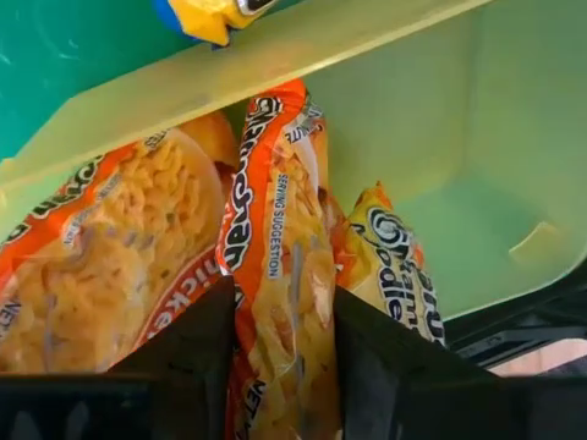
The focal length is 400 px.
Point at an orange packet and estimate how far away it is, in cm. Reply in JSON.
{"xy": [278, 281], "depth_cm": 8.6}
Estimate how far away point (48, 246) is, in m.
0.104
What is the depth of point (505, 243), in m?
0.171
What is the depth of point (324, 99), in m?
0.163
